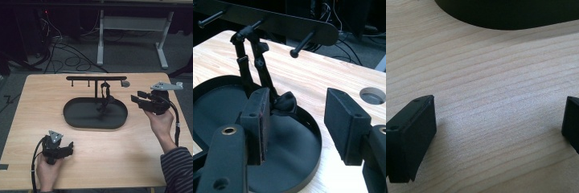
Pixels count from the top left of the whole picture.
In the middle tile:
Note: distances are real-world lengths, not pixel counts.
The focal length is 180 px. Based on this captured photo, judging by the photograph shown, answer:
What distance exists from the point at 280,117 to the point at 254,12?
7.41 inches

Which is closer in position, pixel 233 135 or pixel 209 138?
pixel 233 135

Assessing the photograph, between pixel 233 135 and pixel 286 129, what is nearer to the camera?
pixel 233 135

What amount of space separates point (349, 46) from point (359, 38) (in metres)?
0.187

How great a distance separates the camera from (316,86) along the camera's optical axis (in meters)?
0.385

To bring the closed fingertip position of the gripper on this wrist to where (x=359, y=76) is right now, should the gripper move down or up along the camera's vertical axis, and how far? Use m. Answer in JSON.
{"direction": "up", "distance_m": 0.053}

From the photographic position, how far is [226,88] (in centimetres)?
40.0

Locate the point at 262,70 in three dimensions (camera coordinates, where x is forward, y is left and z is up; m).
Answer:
(0.222, 0.034, 0.033)

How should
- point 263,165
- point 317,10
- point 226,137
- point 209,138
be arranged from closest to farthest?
point 226,137 < point 263,165 < point 209,138 < point 317,10

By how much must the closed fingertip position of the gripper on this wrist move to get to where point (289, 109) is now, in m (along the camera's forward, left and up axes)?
(0.147, 0.005, -0.013)

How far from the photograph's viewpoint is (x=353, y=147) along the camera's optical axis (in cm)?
7.8

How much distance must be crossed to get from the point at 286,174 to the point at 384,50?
167.4cm

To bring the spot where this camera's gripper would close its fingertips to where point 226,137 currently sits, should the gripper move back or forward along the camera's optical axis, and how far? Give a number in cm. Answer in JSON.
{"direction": "back", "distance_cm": 4.7}

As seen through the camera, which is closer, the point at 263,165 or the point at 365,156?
the point at 365,156

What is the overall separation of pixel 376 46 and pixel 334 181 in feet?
5.571

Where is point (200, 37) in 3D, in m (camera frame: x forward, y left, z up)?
(0.732, 0.381, 0.253)

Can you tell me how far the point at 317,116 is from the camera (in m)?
0.327

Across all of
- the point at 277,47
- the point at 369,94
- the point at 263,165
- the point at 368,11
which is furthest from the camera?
the point at 368,11

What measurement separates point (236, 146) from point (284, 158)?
8.87 inches

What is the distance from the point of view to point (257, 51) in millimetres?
206

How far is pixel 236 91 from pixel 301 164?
0.219m

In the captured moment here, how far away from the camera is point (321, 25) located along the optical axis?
0.169 m

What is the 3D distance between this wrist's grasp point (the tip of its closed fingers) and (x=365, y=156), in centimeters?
5.1

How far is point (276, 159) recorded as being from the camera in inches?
10.69

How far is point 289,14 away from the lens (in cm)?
142.9

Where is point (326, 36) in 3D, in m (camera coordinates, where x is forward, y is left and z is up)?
(0.174, -0.037, 0.059)

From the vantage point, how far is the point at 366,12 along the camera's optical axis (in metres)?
1.310
